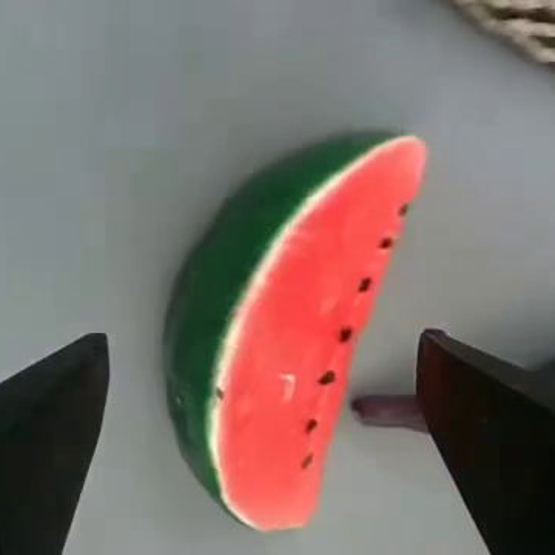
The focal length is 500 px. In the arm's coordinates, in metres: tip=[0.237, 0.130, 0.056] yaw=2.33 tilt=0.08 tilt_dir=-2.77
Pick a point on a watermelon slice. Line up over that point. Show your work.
Watermelon slice: pixel (290, 333)
Spot straight below the gripper: (261, 312)
Offset right in the image ≈ 0.009 m
Offset up in the image ≈ -0.010 m
Image right, in the arm's axes = (cos(yaw), sin(yaw)) = (cos(2.33), sin(2.33)) = (-0.688, 0.725)
Image up, in the arm's axes = (-sin(yaw), cos(yaw)) = (-0.725, -0.688)
Move = offset right * image right + offset up * image up = 0.009 * (-0.688, 0.725) + (-0.010) * (-0.725, -0.688) = (0.001, 0.013) m
Goal = tip + move = (0.237, 0.130) + (0.001, 0.013) = (0.238, 0.143) m
Distance to move = sqrt(0.001^2 + 0.013^2) = 0.013 m
Already lined up (within 0.02 m)? 0.013 < 0.02, so yes
